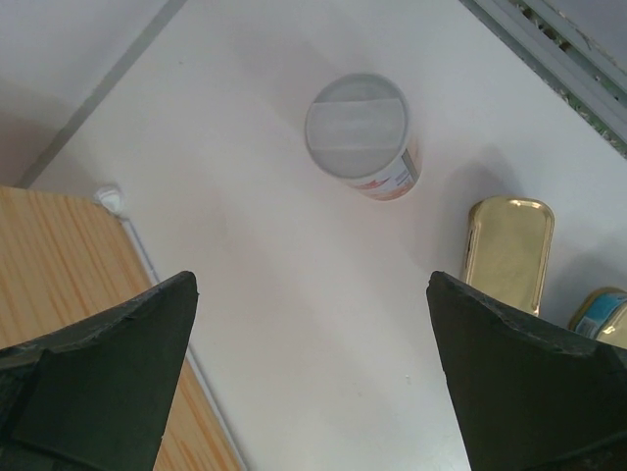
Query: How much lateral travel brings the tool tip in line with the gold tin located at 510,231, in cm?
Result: right by 13.7
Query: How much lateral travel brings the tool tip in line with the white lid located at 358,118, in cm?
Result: right by 2.7
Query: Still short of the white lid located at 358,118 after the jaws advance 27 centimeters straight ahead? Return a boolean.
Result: False
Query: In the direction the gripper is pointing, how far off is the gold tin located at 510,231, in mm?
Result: 86
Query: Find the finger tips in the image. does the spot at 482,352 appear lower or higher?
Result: Lower
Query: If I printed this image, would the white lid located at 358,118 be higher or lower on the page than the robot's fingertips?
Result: Higher
